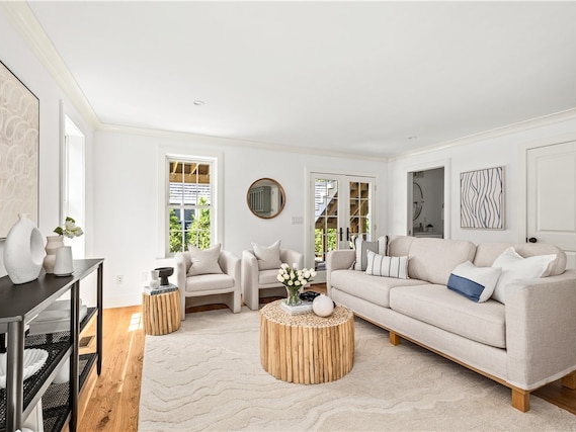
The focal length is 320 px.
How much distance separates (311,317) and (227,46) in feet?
6.80

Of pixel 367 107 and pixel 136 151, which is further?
pixel 136 151

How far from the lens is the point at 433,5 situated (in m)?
1.78

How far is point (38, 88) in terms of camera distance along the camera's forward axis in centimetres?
218

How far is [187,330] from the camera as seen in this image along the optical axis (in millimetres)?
3295

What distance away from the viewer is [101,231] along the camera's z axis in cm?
403

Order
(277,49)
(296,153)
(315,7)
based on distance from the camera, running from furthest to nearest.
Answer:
(296,153), (277,49), (315,7)

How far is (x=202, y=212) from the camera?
4.72m

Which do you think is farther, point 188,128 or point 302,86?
point 188,128

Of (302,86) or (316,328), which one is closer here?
(316,328)

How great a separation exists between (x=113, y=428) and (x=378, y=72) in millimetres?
3059

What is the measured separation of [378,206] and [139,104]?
14.5ft

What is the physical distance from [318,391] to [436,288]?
4.85 feet

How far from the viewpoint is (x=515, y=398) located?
1987 millimetres

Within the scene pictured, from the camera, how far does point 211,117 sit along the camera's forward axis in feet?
12.3

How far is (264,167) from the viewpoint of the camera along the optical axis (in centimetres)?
509

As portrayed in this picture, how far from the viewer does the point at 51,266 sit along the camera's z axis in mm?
1801

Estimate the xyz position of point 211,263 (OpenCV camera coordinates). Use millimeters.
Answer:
(-980, 605, 3986)

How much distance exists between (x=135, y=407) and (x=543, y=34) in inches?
139

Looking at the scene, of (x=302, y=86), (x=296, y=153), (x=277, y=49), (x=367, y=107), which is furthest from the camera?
(x=296, y=153)

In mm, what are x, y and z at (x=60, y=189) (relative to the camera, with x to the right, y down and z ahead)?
(-1933, -223, 2639)

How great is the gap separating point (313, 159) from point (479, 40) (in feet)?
11.4

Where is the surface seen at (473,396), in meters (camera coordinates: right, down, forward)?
(1.22, 1.19, 2.11)
